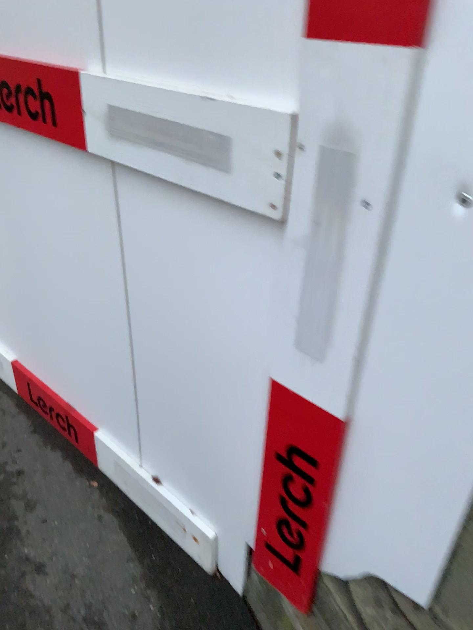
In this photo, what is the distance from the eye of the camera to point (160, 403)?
1236mm

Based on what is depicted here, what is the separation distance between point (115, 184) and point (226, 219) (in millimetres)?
312

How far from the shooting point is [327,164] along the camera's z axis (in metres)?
0.66

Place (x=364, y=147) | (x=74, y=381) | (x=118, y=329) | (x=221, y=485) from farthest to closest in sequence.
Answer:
(x=74, y=381), (x=118, y=329), (x=221, y=485), (x=364, y=147)

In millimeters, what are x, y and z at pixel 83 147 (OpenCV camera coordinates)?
(-296, -314, 1026)

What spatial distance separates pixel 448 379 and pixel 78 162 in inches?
33.5

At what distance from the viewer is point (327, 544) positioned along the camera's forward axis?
0.92 meters

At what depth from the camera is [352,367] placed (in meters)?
0.74

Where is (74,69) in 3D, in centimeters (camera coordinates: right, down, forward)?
(-30, -45, 99)

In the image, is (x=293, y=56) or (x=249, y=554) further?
(x=249, y=554)

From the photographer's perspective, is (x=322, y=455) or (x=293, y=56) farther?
(x=322, y=455)

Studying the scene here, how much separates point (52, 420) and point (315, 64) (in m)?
1.52

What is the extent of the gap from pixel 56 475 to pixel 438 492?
1229 mm

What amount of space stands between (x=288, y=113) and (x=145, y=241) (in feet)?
1.50

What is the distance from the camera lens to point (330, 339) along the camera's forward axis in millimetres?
745

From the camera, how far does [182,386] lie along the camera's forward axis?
3.71 ft

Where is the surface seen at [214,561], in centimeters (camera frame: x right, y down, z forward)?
(-5, 64, 133)

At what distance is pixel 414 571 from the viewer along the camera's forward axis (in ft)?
2.66

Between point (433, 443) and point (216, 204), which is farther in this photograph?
point (216, 204)

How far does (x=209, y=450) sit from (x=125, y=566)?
1.51 feet

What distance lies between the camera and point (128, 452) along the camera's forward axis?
1.48m

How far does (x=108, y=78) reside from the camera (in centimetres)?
90

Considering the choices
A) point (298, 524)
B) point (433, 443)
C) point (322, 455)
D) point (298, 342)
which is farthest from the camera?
point (298, 524)
